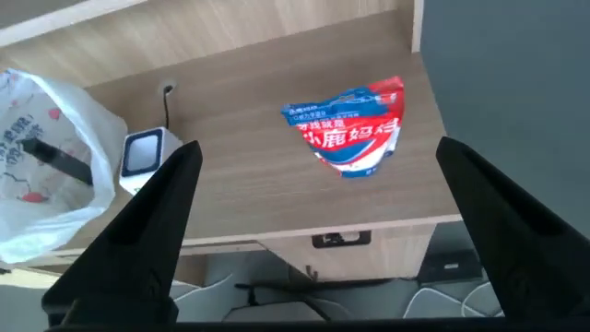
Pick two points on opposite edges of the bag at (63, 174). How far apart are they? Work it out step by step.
Physical size ≈ 31.4 cm
Edges: (63, 82), (63, 244)
Apparent size = 244 − 82 = 162 px
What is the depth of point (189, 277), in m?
1.156
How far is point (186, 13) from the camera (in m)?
0.669
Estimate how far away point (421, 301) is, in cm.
96.9
